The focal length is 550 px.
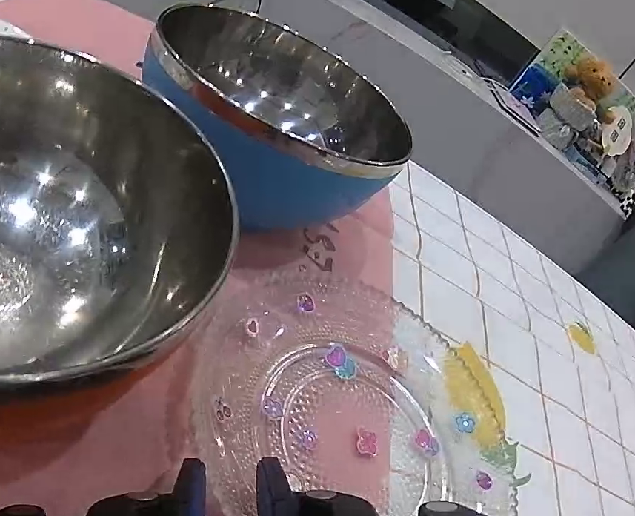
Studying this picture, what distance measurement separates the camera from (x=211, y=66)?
249 millimetres

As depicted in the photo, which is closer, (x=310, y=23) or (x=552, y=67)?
(x=310, y=23)

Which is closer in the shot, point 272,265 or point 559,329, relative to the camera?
point 272,265

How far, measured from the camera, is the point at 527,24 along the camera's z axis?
4.620 ft

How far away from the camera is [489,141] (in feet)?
4.514

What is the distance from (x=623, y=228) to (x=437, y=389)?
1.462 meters

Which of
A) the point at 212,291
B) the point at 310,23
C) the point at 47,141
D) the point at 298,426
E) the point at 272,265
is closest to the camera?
the point at 212,291

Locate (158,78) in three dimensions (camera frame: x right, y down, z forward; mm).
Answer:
(-58, -70, 197)

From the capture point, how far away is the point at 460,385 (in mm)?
263

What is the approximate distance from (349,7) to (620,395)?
112.7 cm

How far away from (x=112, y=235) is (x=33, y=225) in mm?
25

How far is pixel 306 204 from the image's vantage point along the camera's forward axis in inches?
8.50

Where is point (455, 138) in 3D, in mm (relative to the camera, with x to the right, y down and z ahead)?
(360, -314, 1385)

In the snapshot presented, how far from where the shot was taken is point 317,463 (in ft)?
0.606

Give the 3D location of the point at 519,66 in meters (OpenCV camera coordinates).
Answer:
(0.615, -0.587, 1.525)

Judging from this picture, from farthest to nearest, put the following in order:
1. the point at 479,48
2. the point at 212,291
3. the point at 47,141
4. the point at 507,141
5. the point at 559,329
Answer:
the point at 479,48, the point at 507,141, the point at 559,329, the point at 47,141, the point at 212,291

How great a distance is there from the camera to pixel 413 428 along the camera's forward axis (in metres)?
0.224

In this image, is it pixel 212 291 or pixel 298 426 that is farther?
pixel 298 426

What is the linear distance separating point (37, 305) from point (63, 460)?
45 millimetres

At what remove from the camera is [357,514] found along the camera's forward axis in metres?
0.093

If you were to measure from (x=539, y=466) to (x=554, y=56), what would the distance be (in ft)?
4.854

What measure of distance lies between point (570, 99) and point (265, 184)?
1441 mm

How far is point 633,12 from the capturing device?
131.5 centimetres
